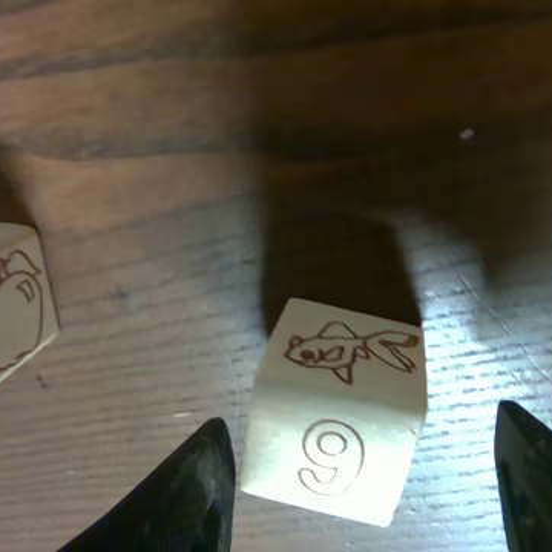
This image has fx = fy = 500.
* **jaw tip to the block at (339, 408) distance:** 1.1 cm
